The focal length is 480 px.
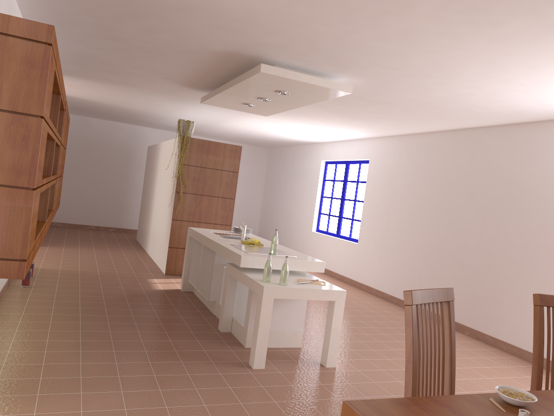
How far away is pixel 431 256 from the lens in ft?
21.1

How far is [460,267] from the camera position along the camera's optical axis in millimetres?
5927

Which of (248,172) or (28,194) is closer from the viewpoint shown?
(28,194)

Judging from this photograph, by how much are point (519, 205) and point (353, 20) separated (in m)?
3.32

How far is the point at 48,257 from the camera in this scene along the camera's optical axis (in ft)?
23.1

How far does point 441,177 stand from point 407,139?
3.28ft

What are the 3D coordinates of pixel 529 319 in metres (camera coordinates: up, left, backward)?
(-1.15, -2.62, -4.97)

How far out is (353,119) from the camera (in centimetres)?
650

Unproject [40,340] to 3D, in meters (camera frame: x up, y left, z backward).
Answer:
(-1.02, 1.82, -3.70)

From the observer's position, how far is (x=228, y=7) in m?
3.07

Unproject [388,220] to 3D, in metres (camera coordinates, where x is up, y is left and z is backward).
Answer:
(-0.19, -1.71, -7.38)

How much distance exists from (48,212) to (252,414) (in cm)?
261

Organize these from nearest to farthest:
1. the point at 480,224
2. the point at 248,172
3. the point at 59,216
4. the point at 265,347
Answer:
the point at 265,347, the point at 480,224, the point at 59,216, the point at 248,172

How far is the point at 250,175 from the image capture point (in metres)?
12.2

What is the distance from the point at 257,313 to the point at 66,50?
10.7 ft

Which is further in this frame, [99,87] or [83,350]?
[99,87]

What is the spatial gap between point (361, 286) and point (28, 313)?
199 inches

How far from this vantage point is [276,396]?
3257mm

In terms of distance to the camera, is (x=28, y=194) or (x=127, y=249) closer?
(x=28, y=194)

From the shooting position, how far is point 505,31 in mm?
2861

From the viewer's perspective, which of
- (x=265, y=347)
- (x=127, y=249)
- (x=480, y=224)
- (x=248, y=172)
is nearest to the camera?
(x=265, y=347)

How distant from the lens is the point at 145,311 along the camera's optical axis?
4.87m

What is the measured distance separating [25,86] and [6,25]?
10.9 inches
